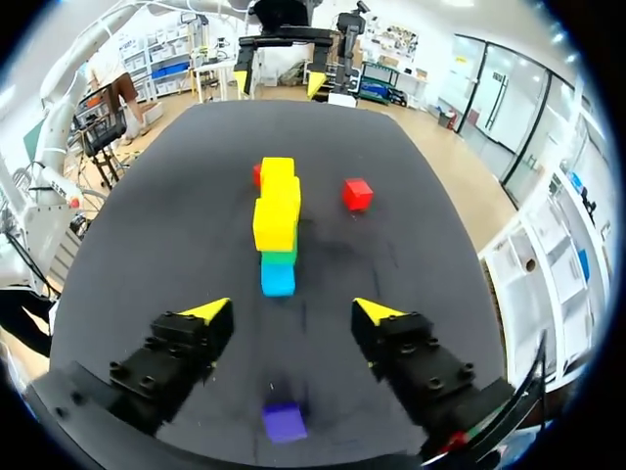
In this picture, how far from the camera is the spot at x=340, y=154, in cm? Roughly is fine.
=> around 38 centimetres
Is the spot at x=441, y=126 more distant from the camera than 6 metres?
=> no
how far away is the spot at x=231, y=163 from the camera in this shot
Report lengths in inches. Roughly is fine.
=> around 13 inches
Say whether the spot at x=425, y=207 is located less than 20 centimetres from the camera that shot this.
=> no
